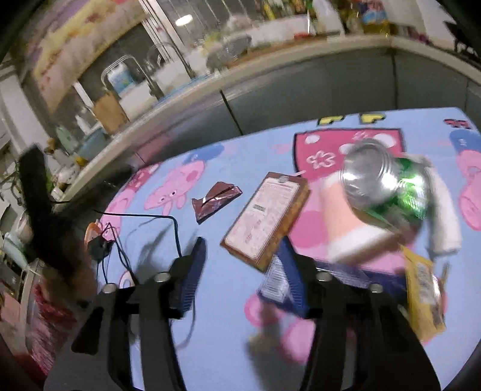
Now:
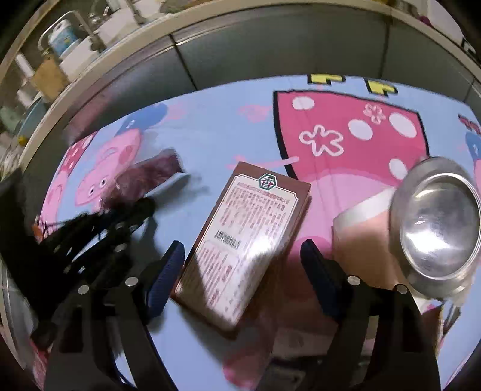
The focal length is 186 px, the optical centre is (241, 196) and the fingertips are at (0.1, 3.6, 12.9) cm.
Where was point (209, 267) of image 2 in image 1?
[247, 222]
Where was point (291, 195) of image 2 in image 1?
[295, 184]
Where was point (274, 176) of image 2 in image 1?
[287, 176]
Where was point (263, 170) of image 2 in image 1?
[281, 174]
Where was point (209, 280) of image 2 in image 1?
[246, 229]
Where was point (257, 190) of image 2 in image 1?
[277, 184]
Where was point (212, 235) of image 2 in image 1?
[250, 207]
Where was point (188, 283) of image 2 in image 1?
[233, 233]
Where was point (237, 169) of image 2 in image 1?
[267, 175]
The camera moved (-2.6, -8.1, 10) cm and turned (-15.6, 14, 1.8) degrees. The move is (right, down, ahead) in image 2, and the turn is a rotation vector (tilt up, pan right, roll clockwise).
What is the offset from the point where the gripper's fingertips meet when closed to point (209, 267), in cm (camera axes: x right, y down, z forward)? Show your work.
Same point in image 1: (247, 222)
Lens distortion: small
Corrected for the turn = (247, 222) rotated by (15.6, -14, -1.8) degrees = (201, 171)
Parallax in y = 171 - 267 = -96 px
Pixels from centre = 171 - 196 = -25 px
Depth = (focal length · move down - pixels from centre · move ahead) / parallax = (186 · (-8.1) - (-25) · 10) / (-96) = (-1506.6 - (-250)) / (-96) = -1256.6 / (-96) = 13.1 cm
Right of the camera ≈ -2.4 cm
Down from the camera ≈ 5.3 cm
From the fingertips = (right, down, depth) - fingertips = (-2.4, 5.3, 13.1) - (0.1, 3.6, 12.9) = (-2.5, 1.7, 0.2) cm
If I closed now, would that point be between the fingertips? maybe
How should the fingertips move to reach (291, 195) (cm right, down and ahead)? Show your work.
Same point in image 1: (295, 184)
Lens distortion: small
Corrected for the turn = (295, 184) rotated by (15.6, -14, -1.8) degrees = (248, 131)
Parallax in y = 131 - 195 = -64 px
Pixels from centre = 131 - 196 = -65 px
Depth = (focal length · move down - pixels from centre · move ahead) / parallax = (186 · (-8.1) - (-65) · 10) / (-64) = (-1506.6 - (-650)) / (-64) = -856.6 / (-64) = 13.4 cm
Right of the camera = (x - centre x) · depth / focal length = (291 - 241) · 13.4 / 186 = 3.6 cm
Down from the camera = (y - centre y) · depth / focal length = (195 - 196) · 13.4 / 186 = -0.1 cm
From the fingertips = (right, down, depth) - fingertips = (3.6, -0.1, 13.4) - (0.1, 3.6, 12.9) = (3.5, -3.7, 0.5) cm
If I closed now, would that point be between the fingertips? no
